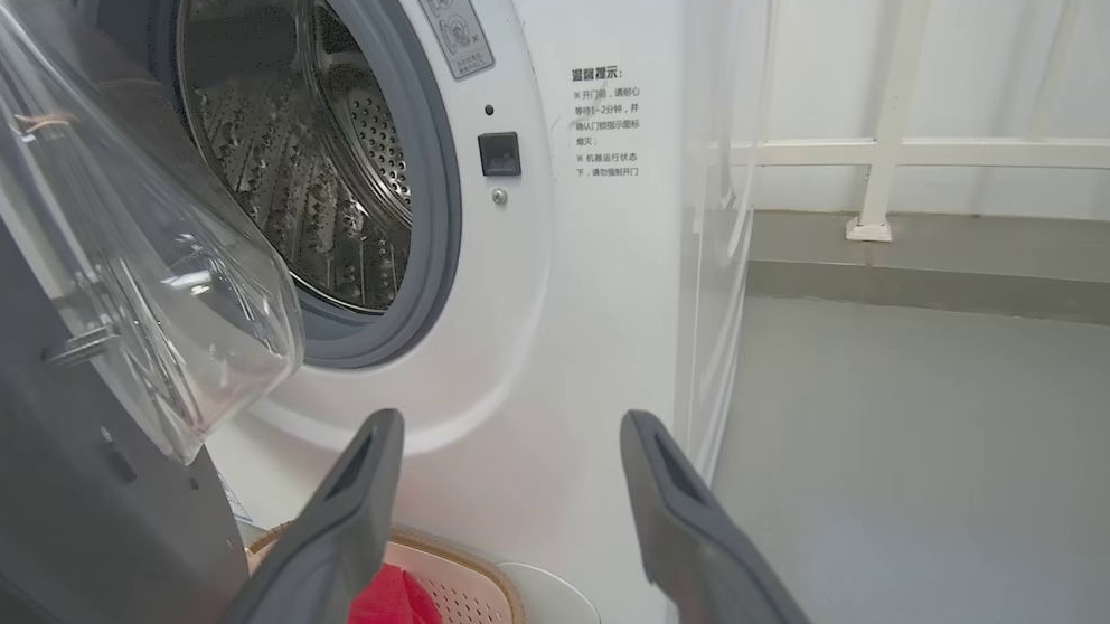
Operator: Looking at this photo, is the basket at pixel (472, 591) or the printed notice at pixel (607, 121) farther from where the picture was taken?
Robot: The basket.
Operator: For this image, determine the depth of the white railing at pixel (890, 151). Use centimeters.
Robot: 83.6cm.
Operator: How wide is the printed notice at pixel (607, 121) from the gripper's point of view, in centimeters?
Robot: 3.0cm.
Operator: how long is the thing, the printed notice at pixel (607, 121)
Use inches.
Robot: 1.8in.
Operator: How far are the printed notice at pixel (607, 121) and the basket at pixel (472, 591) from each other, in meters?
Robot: 0.360m.
